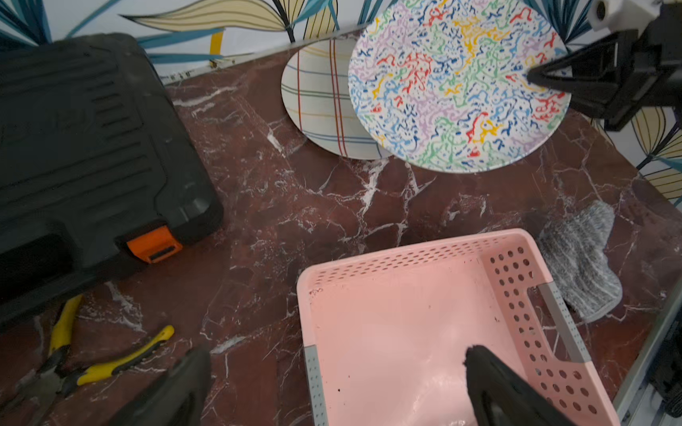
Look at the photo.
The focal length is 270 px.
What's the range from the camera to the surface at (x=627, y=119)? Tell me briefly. Relative to the camera, the surface at (x=627, y=119) sits at a depth of 28.9cm.
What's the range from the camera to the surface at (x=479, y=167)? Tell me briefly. Relative to the camera, the surface at (x=479, y=167) sits at a depth of 28.8cm.
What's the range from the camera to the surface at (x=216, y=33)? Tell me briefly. Relative to the camera, the surface at (x=216, y=33) sits at a depth of 42.5cm.
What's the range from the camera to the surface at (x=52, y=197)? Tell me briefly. Relative to the camera, the surface at (x=52, y=197) sits at a depth of 24.4cm.
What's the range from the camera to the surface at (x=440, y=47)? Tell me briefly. Relative to the camera, the surface at (x=440, y=47) sits at a depth of 34.0cm.
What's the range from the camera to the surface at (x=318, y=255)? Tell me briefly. Relative to the camera, the surface at (x=318, y=255) sits at a depth of 35.9cm.
